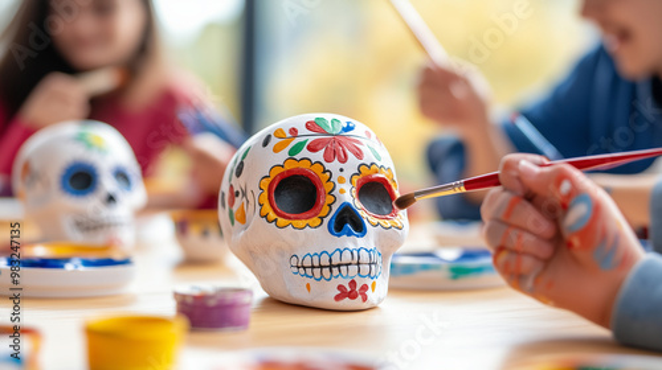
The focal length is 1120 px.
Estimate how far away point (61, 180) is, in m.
1.046
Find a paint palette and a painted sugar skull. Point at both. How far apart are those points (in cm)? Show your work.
Paint palette: pixel (444, 270), depth ≈ 87.3 cm
Painted sugar skull: pixel (314, 212), depth ≈ 77.9 cm
Offset across the image ≈ 11.0 cm
Depth offset = 87.3 − 77.9 = 9.4 cm
Total distance = √(offset across the image² + depth offset²) = √(11.0² + 9.4²) = 14.5 cm
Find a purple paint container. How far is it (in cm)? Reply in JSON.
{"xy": [215, 307], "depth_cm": 69.7}
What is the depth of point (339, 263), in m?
0.767
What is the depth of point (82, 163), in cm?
106.0
